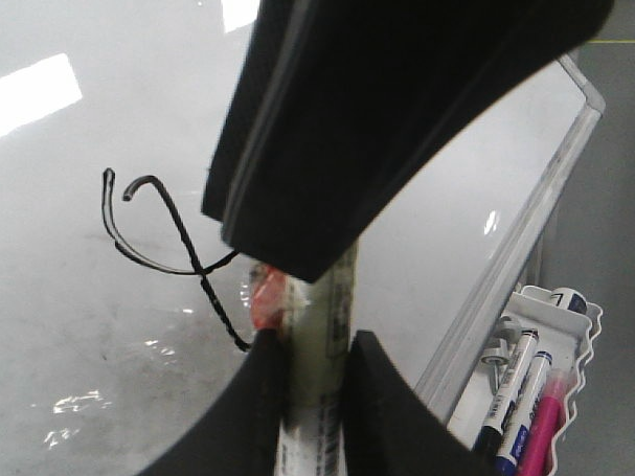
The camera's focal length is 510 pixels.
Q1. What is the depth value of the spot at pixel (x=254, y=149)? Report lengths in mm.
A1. 87

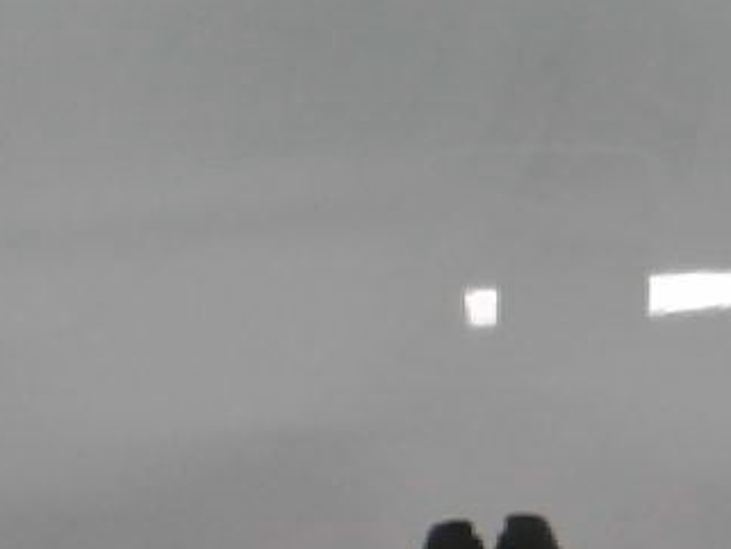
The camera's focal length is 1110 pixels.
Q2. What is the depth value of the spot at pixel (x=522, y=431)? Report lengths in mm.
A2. 167

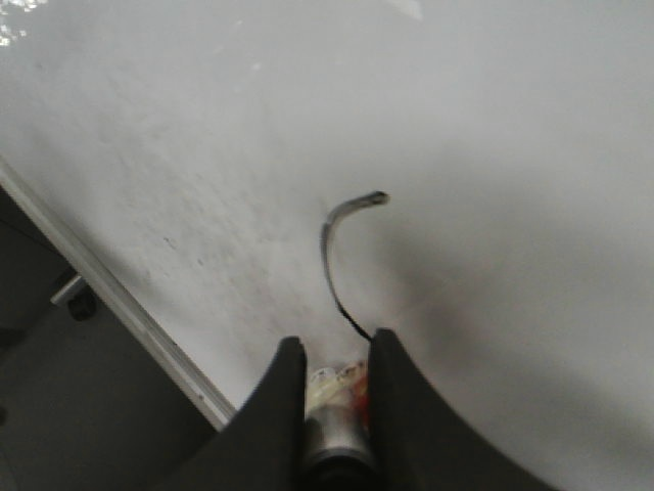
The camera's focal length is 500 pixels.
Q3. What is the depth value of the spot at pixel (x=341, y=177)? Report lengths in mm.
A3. 179

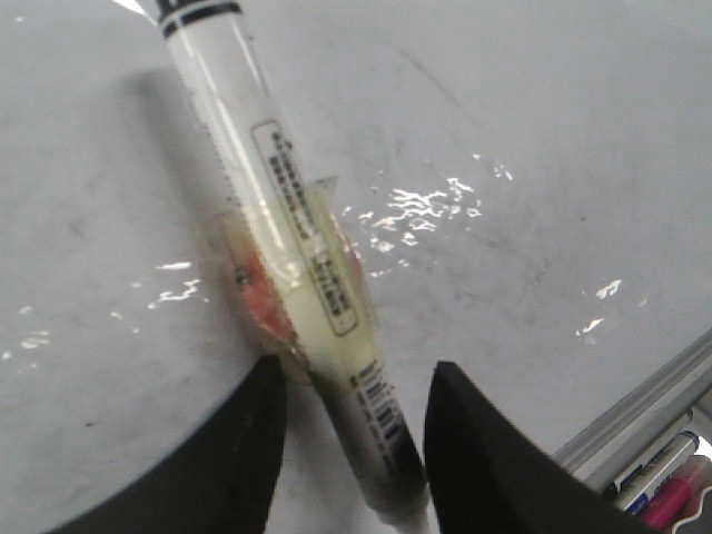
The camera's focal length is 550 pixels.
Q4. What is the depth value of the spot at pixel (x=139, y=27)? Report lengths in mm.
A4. 119

